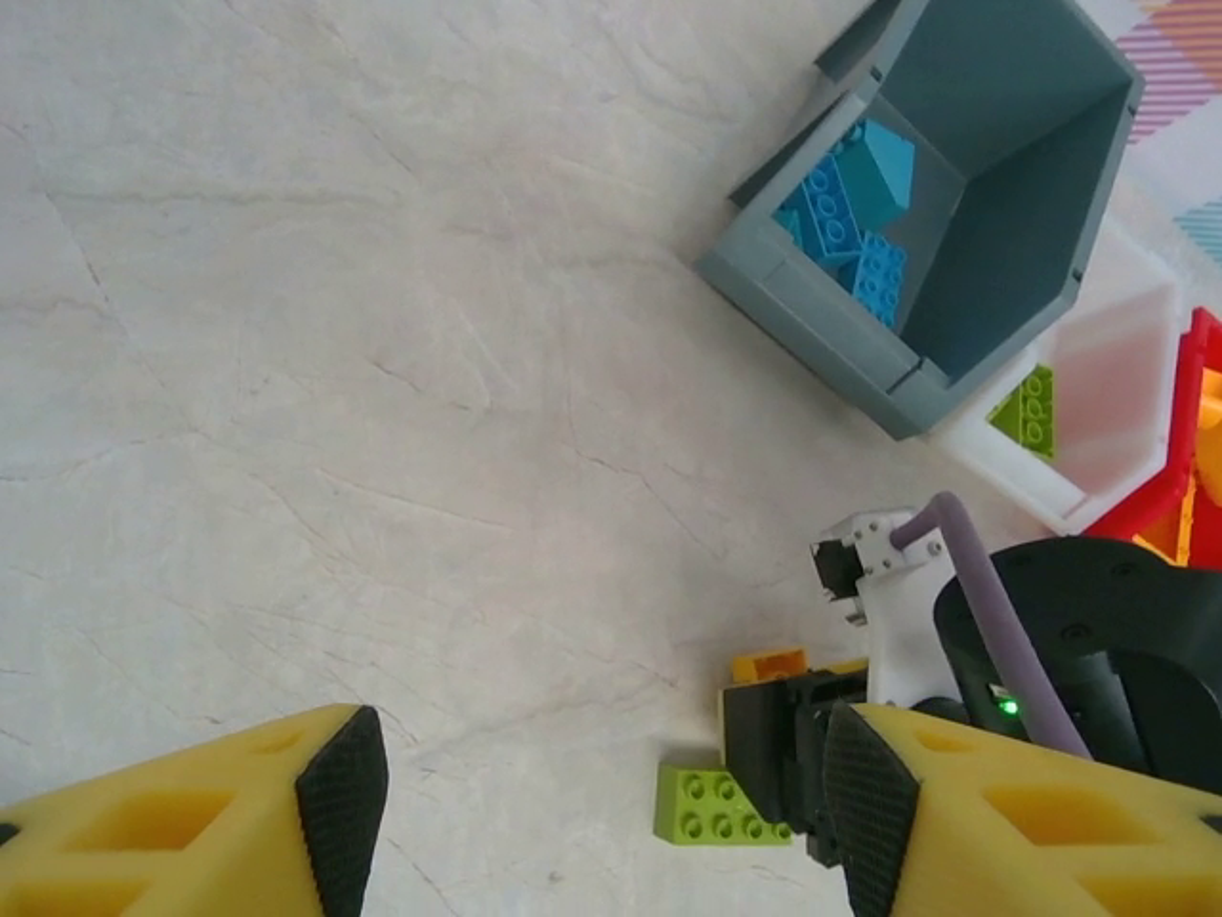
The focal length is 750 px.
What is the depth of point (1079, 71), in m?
0.44
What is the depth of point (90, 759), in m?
0.26
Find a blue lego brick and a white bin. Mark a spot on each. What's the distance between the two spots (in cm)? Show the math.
Blue lego brick: at (875, 161), depth ~ 44.3 cm
White bin: at (1114, 348), depth ~ 48.5 cm
Gap in the image plane ~ 20.2 cm
Depth gap = 48.5 - 44.3 = 4.2 cm
Distance = sqrt(gap in the image plane**2 + depth gap**2) = sqrt(20.2**2 + 4.2**2) = 20.6 cm
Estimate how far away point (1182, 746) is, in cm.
16.3
